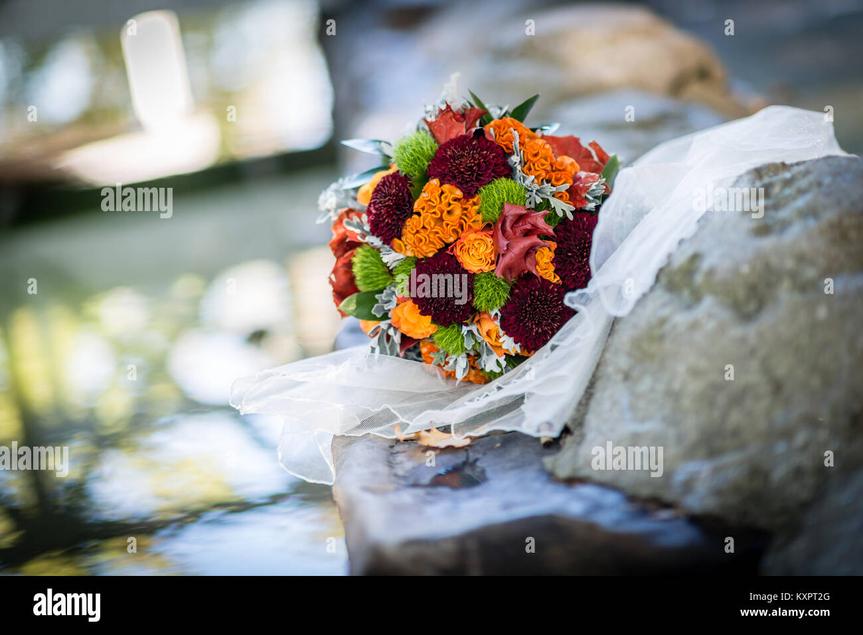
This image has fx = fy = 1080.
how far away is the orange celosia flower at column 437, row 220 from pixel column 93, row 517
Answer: They're about 451 mm apart.
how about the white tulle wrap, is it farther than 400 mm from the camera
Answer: Yes
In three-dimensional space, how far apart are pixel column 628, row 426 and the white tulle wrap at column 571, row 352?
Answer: ~93 mm
